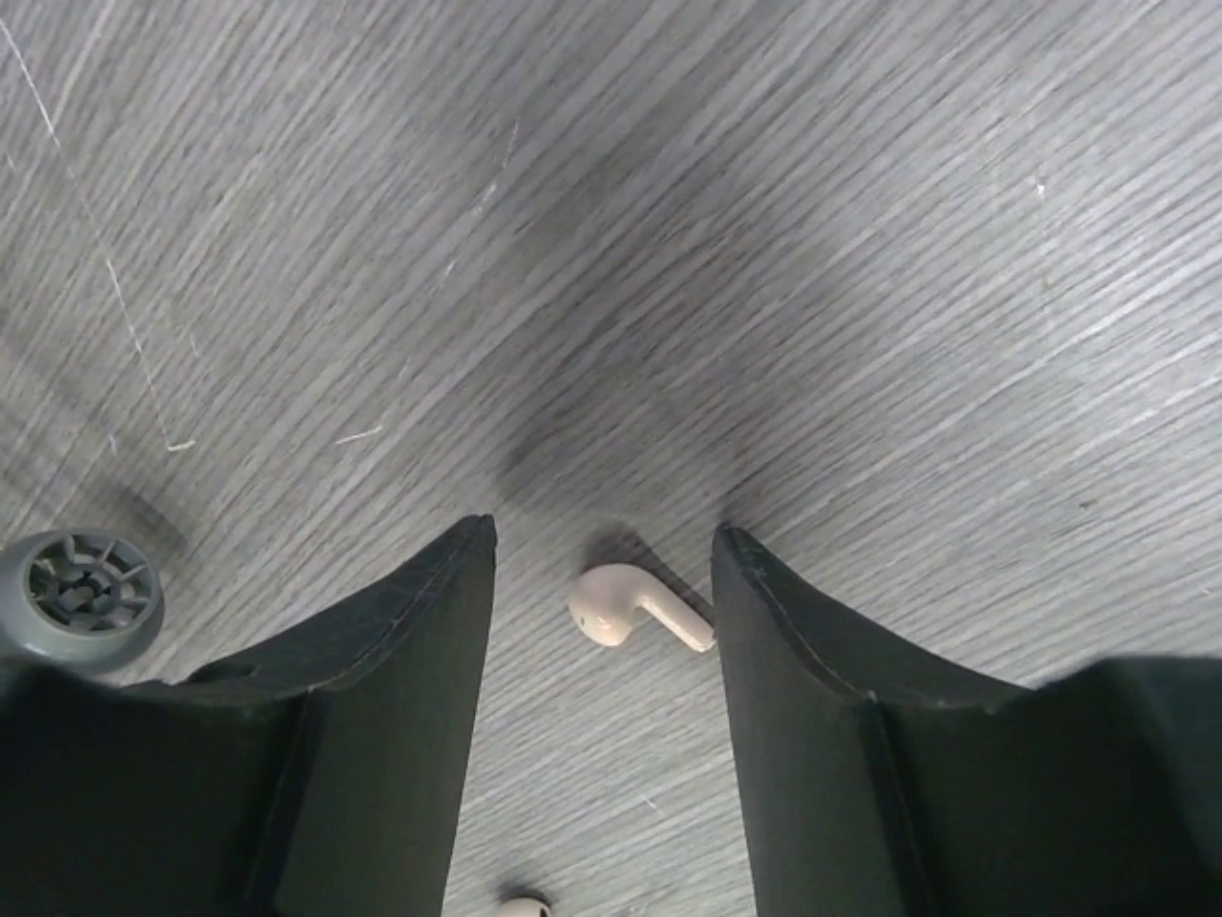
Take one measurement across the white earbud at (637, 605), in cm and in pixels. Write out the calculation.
Real size ≈ 2.6 cm
Edges: (569, 603), (691, 608)
Size in the image = √((691 - 569)² + (608 - 603)²) = 122 px
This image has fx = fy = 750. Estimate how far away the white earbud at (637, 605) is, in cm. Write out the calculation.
Distance = focal length · real size / size in the image = 750 · 2.6 / 122 = 16.0 cm
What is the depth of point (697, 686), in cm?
16.8
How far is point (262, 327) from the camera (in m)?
0.154
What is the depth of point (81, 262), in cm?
15.7
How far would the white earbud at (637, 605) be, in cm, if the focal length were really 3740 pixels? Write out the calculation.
Distance = focal length · real size / size in the image = 3740 · 2.6 / 122 = 79.7 cm
